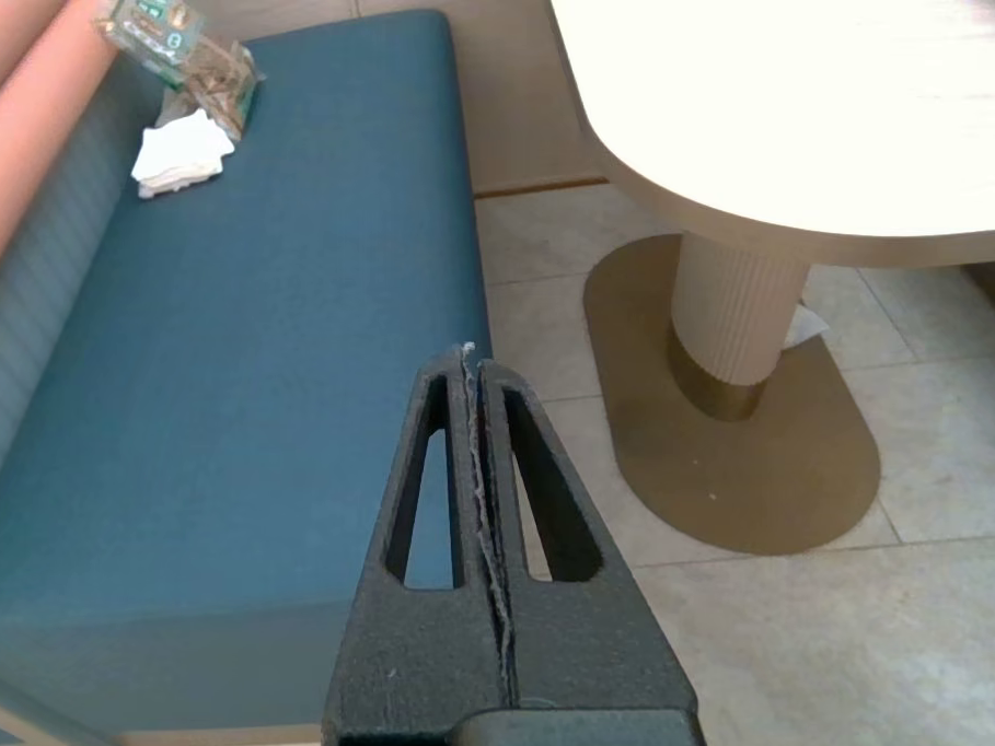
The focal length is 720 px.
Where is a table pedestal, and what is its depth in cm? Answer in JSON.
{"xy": [742, 435], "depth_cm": 115.7}
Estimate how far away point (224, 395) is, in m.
0.758
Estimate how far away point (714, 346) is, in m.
1.105
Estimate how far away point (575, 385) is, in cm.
127.6
